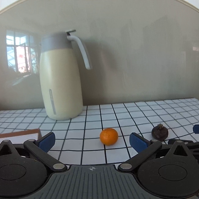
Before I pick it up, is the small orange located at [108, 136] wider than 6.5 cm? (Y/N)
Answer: N
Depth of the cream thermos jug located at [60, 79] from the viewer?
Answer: From the lens, the cream thermos jug located at [60, 79] is about 31.1 cm away.
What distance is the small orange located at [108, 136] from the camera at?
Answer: The distance between the lens and the small orange located at [108, 136] is 22.8 cm.
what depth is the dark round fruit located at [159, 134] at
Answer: The dark round fruit located at [159, 134] is at a depth of 22.0 cm.
